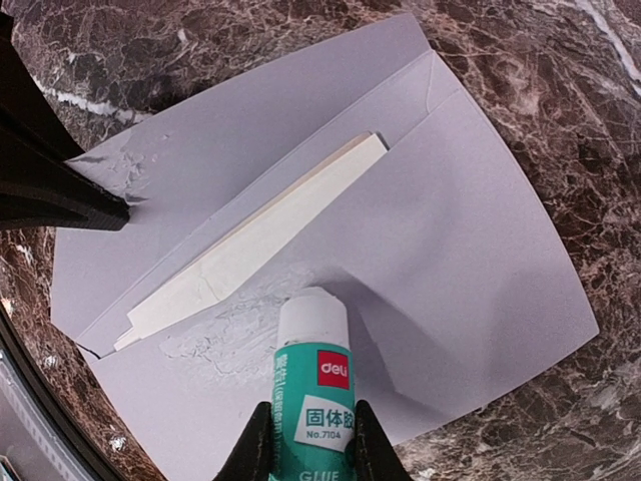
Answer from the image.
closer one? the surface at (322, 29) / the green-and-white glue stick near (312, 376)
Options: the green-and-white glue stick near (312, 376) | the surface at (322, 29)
the green-and-white glue stick near (312, 376)
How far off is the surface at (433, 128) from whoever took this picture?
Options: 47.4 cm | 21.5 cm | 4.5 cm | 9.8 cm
9.8 cm
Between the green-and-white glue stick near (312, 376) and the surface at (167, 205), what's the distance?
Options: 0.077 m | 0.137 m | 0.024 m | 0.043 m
0.077 m
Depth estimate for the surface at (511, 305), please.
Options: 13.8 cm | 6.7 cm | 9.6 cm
9.6 cm
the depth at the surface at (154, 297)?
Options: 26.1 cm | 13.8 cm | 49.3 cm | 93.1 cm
13.8 cm
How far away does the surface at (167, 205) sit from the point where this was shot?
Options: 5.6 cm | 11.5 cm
11.5 cm
